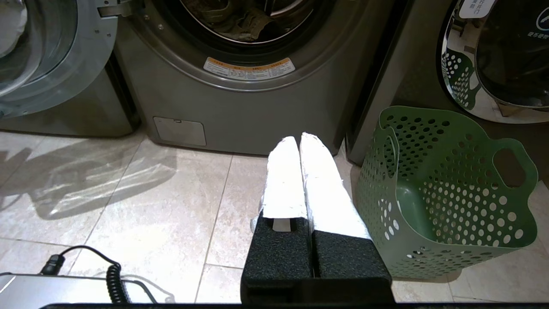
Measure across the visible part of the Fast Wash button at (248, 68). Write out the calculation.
True span ≈ 23.6 cm
Edge pixels: (203, 68), (295, 69)
Apparent span = sqrt((295 - 203)^2 + (69 - 68)^2) = 92 px
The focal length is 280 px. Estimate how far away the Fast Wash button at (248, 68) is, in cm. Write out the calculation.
Distance = focal length * true span / apparent span = 280 * 23.6 / 92 = 71.8 cm
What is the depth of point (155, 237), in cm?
78.7
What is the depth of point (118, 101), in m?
0.889
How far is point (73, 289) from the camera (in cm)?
47.2
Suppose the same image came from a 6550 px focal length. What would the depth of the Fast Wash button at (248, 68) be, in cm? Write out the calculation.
Distance = focal length * true span / apparent span = 6550 * 23.6 / 92 = 1680.2 cm
